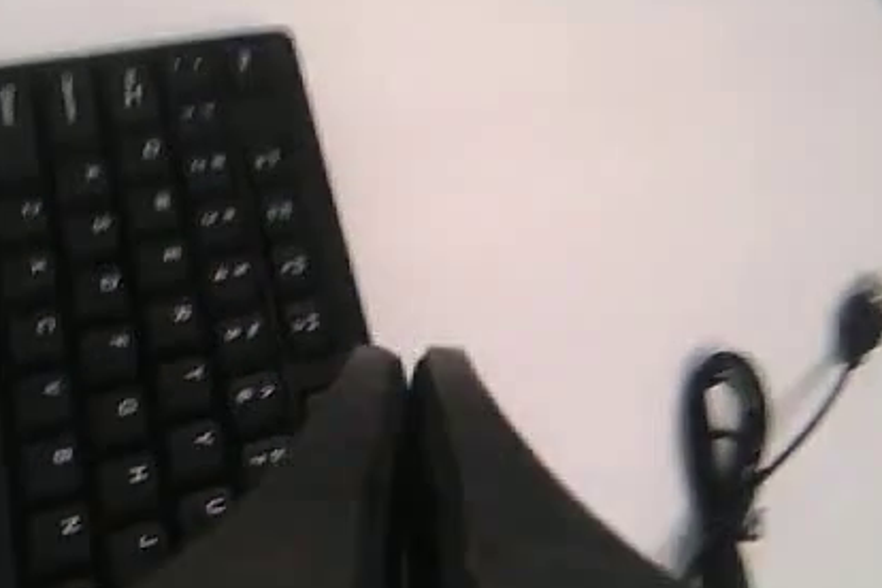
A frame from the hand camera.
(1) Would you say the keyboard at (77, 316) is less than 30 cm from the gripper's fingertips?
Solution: Yes.
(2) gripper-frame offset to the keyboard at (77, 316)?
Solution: 9.3 cm to the left, 7.1 cm down, 17.7 cm forward.
